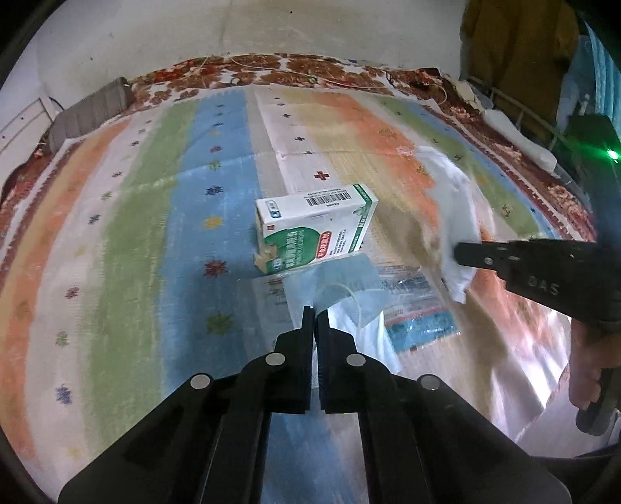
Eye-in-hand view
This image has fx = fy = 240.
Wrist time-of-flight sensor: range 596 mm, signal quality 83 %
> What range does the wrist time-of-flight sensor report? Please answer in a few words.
596 mm
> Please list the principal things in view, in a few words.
Striped cloth, small box, light blue sheet-like item, plastic packet, white tissue, two grippers, hand
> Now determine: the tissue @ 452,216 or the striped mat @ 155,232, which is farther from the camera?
the striped mat
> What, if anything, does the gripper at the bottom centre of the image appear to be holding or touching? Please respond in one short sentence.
Its jaws appear to be at a light blue, sheet-like item with a thin white loop.
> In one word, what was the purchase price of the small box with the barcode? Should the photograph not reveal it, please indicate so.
Unknown
